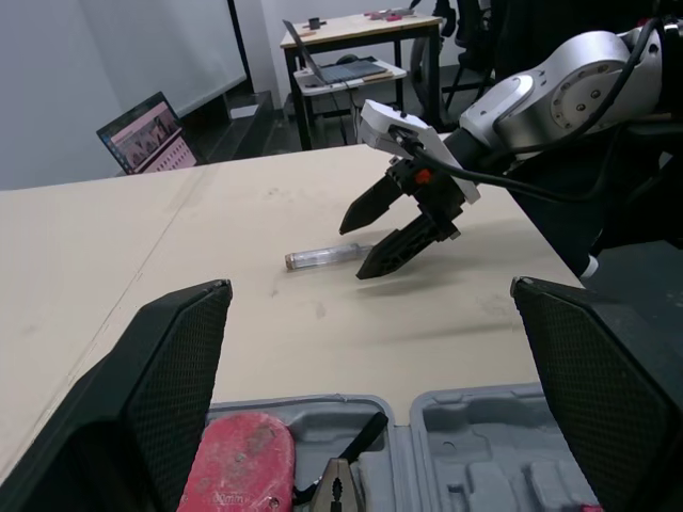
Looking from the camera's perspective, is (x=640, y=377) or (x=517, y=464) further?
(x=517, y=464)

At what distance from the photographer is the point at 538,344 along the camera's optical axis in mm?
91

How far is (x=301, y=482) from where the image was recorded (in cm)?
21.3

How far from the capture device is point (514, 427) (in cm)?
21.6

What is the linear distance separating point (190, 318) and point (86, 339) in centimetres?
32.8

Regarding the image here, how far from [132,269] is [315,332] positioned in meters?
0.233

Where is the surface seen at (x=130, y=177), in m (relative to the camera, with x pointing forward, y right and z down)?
(0.690, -0.342, -0.130)

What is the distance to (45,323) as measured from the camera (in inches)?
14.65

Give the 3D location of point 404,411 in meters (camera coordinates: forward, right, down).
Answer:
(0.242, 0.039, 0.090)

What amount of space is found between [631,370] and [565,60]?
28.3 cm

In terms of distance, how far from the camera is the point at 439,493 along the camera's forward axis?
19.3cm

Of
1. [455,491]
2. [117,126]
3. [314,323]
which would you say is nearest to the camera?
[455,491]

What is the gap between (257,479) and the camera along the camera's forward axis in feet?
0.676

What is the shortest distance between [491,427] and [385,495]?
66 mm

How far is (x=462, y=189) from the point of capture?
1.020ft

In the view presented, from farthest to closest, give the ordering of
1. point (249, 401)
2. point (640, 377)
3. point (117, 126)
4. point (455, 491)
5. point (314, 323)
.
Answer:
point (117, 126) → point (314, 323) → point (249, 401) → point (455, 491) → point (640, 377)

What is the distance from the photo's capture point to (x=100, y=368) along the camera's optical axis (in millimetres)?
62

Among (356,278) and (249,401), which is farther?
(356,278)

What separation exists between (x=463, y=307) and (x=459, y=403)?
95mm

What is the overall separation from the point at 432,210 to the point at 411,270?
62 mm

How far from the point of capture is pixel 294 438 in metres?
0.232

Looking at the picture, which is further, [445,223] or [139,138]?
[139,138]

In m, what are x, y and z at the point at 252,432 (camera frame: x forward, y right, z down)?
(0.230, -0.047, 0.097)
